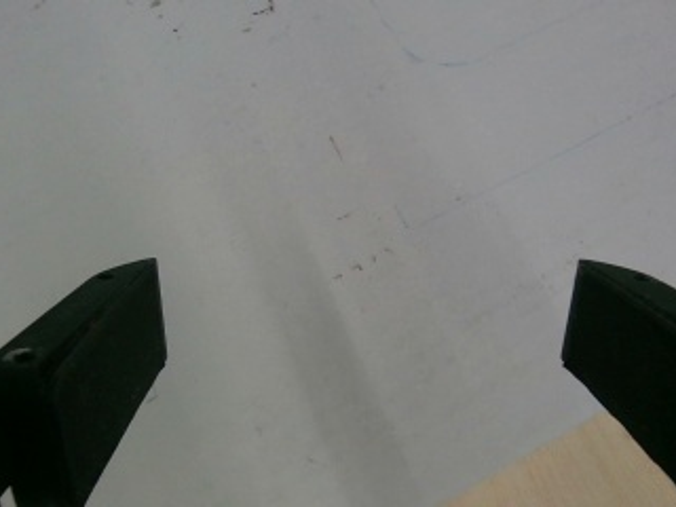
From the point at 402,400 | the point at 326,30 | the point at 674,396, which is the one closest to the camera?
the point at 674,396

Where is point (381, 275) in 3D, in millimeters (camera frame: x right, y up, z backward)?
(22, -11, -235)

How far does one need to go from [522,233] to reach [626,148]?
0.265 ft

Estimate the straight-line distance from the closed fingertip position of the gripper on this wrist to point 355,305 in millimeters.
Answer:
120

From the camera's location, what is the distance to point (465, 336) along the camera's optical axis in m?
0.230

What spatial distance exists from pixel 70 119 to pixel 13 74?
1.77 inches

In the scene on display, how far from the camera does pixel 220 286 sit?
0.229 meters

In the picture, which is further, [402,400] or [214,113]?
[214,113]

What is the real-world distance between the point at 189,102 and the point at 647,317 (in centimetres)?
23.9

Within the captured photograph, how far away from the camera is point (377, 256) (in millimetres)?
237

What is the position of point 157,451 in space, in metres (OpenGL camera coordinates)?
(-0.084, -0.092, -0.209)

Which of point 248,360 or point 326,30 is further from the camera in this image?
point 326,30

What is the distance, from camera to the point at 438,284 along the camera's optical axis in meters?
0.236

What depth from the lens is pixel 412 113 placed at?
0.258 meters

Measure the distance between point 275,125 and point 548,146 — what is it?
0.151 meters

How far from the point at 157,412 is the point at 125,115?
15.9 centimetres

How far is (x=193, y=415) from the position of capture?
0.214m

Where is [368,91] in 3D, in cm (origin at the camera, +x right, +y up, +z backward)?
(1.7, 9.1, -25.9)

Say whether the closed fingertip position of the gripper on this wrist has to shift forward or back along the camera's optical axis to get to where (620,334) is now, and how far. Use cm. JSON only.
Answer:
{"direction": "back", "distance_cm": 2.9}

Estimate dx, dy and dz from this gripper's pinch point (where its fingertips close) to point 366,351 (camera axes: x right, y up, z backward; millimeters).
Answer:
(9, -42, -113)

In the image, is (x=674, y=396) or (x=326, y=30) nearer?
(x=674, y=396)

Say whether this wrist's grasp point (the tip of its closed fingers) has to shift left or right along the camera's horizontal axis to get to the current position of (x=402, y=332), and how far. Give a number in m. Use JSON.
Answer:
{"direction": "right", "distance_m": 0.027}

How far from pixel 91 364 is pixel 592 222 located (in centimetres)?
25.2

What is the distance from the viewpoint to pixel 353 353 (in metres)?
0.225

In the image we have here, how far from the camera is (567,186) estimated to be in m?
0.253

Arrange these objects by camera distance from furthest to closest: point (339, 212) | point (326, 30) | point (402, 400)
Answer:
point (326, 30) → point (339, 212) → point (402, 400)

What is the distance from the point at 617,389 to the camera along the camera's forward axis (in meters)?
0.085
